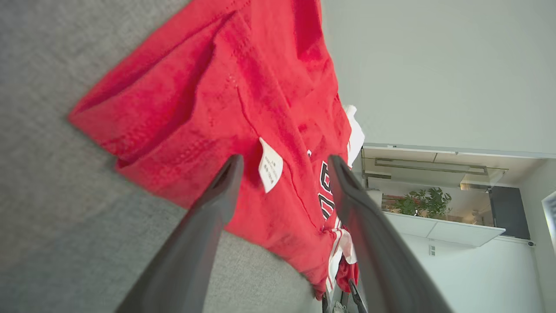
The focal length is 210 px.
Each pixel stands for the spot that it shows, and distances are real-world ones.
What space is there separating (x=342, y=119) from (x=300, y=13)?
0.125m

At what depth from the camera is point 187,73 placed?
0.089 meters

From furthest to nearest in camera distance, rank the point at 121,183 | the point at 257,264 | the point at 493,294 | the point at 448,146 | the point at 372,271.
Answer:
the point at 493,294, the point at 448,146, the point at 257,264, the point at 121,183, the point at 372,271

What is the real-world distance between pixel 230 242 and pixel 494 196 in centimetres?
437.6

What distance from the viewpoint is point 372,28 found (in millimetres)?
555

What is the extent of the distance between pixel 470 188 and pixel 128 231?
4.411 m

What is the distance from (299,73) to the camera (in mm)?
158

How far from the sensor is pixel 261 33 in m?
0.127

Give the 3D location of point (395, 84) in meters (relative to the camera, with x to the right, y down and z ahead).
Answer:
(0.365, -0.208, 0.654)

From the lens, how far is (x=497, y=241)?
8.890ft

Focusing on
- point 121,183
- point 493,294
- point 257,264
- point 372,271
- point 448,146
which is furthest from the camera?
point 493,294

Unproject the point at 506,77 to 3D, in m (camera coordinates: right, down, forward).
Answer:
(0.606, -0.195, 0.530)

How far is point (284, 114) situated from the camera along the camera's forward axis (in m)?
0.137

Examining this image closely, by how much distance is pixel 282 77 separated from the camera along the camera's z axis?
14.3cm

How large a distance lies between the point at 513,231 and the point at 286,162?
4.241 m

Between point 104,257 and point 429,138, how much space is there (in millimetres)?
935

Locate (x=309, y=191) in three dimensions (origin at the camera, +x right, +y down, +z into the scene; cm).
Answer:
(2.8, 3.6, 19.0)

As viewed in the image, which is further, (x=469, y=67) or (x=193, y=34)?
(x=469, y=67)

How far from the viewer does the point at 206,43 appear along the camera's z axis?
9.5cm

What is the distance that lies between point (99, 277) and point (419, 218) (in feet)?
11.159

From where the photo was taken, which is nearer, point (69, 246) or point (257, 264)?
point (69, 246)

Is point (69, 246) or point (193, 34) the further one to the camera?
point (193, 34)

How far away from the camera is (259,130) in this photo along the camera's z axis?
0.129 metres
